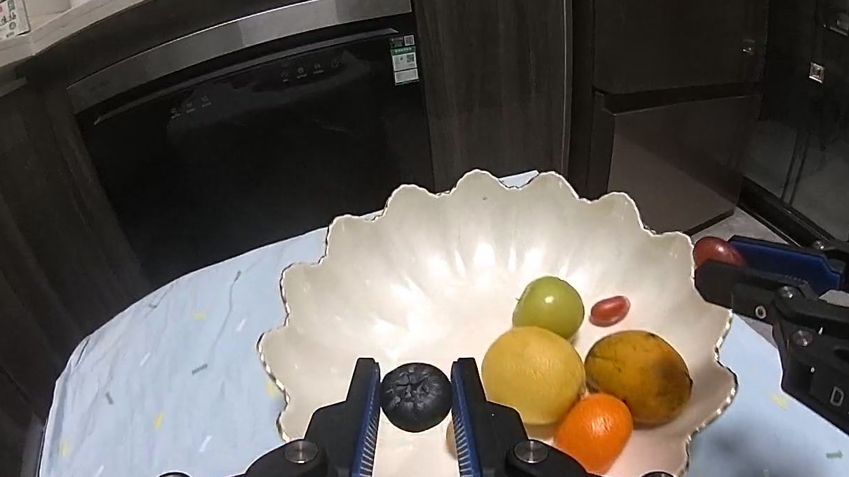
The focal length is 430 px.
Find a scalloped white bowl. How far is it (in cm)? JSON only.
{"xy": [349, 241], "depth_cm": 32.2}
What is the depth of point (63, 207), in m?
0.51
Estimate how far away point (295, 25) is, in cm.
58.0
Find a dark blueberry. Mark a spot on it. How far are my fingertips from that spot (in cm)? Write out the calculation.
Where the fingertips would meet: at (413, 372), depth ≈ 13.1 cm
Dark blueberry: at (417, 395), depth ≈ 11.5 cm
Forward = object depth - fingertip depth = 11.5 - 13.1 = -1.6 cm
Right of the fingertips ≈ 0.1 cm
Down from the fingertips ≈ 0.2 cm
Straight-line distance = √(forward² + right² + down²) = √((-1.6)² + 0.1² + 0.2²) = 1.6 cm
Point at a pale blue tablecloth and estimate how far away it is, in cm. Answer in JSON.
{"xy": [174, 367], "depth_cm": 30.7}
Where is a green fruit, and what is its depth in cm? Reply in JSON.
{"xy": [546, 306], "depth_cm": 25.7}
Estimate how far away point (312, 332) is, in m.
0.27
